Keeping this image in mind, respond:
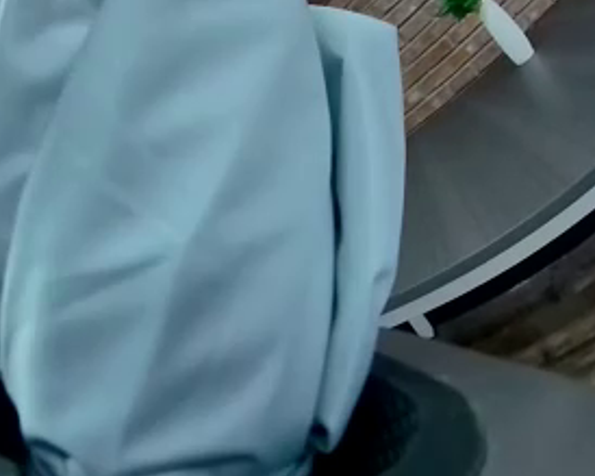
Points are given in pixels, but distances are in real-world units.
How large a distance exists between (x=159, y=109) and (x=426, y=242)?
0.62 meters

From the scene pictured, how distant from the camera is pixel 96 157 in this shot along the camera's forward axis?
0.05 m

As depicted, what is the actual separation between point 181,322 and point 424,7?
1309mm

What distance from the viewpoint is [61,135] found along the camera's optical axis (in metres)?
0.05

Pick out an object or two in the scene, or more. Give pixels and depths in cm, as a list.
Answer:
- umbrella (153, 174): 5.5 cm

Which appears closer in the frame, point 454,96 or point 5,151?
point 5,151

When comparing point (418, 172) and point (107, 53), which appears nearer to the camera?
point (107, 53)

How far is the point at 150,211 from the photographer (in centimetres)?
5.6

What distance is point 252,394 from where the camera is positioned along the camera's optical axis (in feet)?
0.24

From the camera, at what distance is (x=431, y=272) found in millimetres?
551

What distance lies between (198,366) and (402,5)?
1304mm

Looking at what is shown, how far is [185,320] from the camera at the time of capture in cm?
6.3

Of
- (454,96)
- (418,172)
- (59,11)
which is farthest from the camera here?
(454,96)

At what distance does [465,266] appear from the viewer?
511 millimetres

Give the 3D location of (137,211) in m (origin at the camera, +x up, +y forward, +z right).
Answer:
(0.004, 0.055, -0.029)

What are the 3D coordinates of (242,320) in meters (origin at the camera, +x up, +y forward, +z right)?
(-0.017, 0.069, -0.011)

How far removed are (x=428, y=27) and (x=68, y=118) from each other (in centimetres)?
130.0

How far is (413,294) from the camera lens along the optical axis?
0.55m
